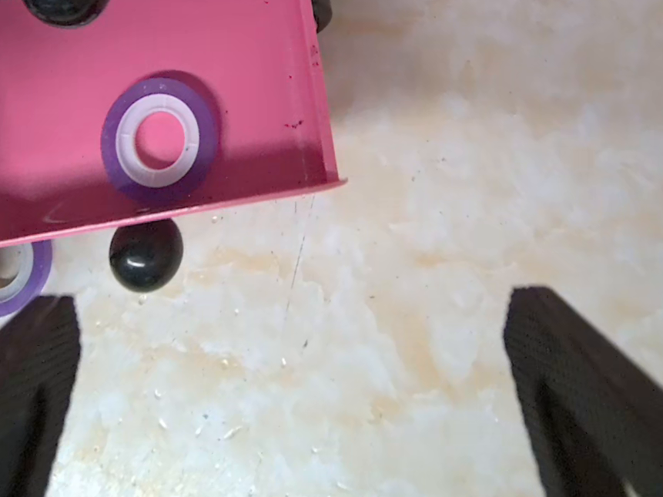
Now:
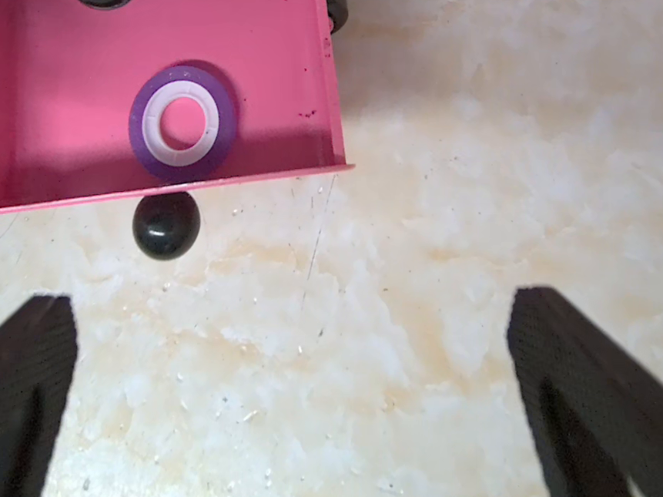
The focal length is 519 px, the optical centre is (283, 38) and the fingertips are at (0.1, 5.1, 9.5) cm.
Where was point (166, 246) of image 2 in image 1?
[147, 277]
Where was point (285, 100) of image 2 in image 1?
[270, 110]
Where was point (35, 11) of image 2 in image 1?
out of view
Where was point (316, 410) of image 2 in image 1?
[301, 424]
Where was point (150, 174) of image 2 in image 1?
[126, 198]
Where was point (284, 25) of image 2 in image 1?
[266, 30]
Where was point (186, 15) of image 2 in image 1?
[161, 23]
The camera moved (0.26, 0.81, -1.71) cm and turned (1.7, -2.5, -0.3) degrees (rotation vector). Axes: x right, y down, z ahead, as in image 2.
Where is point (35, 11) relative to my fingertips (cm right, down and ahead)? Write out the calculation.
In image 1: out of view, so can't triangulate
Depth: about 28.1 cm
Right of the camera = (x - centre x) * depth / focal length = (35 - 283) * 28.1 / 519 = -13.4 cm
Down from the camera = (y - centre y) * depth / focal length = (11 - 38) * 28.1 / 519 = -1.5 cm
Offset = (right, down, depth) - fingertips = (-13.4, -1.5, 28.1) - (0.1, 5.1, 9.5) = (-13.5, -6.6, 18.6) cm
Between the fingers? no
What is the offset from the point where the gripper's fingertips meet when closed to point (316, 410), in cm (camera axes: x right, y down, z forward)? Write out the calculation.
In image 1: (301, 424)
Lens distortion: small
With the camera's turn undone = (301, 424) rotated by (-1.7, 2.5, 0.3) degrees = (322, 450)
Parallax in y = 450 - 410 = 40 px
Pixels from centre = 450 - 38 = 412 px
Depth = (focal length * move down - pixels from centre * move ahead) / parallax = (519 * 0.81 - 412 * (-1.71)) / 40 = (420.39 - (-704.52)) / 40 = 1124.91 / 40 = 28.1 cm
Right of the camera: about 1.8 cm
Down from the camera: about 18.8 cm
Offset = (right, down, depth) - fingertips = (1.8, 18.8, 28.1) - (0.1, 5.1, 9.5) = (1.7, 13.7, 18.6) cm
Between the fingers? no
